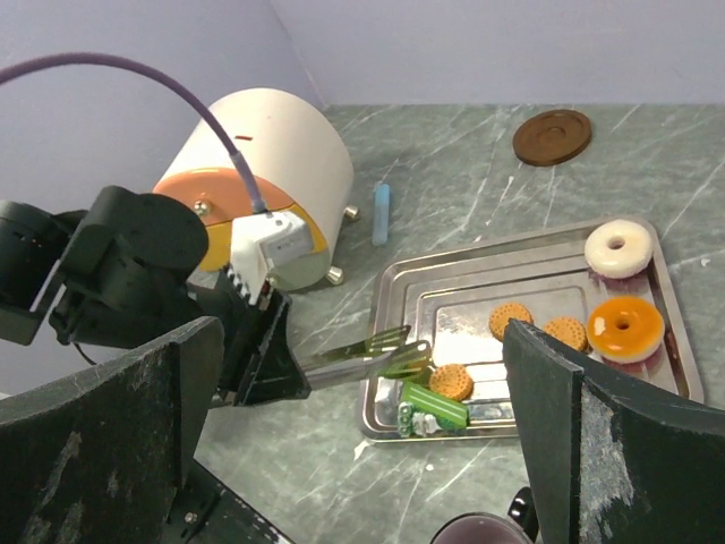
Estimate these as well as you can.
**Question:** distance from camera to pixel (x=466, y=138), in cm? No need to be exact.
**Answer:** Pixel (x=466, y=138) has a depth from the camera of 80 centimetres.

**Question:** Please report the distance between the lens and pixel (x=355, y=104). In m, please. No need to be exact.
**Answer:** Pixel (x=355, y=104) sits 1.03 metres from the camera.

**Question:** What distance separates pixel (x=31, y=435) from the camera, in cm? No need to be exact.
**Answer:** In camera coordinates, pixel (x=31, y=435) has a depth of 7 centimetres.

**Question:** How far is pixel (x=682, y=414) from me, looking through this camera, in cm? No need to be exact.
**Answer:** The depth of pixel (x=682, y=414) is 7 centimetres.

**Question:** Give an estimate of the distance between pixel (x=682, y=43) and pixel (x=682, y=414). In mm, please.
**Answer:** The direct distance between pixel (x=682, y=43) and pixel (x=682, y=414) works out to 702 millimetres.

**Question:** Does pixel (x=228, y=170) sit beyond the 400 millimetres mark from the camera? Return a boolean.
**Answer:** True

